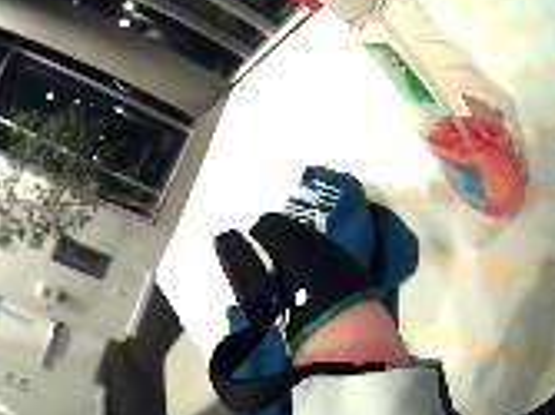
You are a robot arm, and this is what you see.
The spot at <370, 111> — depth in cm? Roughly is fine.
39
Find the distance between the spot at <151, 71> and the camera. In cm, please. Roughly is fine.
205
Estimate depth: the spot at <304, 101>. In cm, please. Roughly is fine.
55
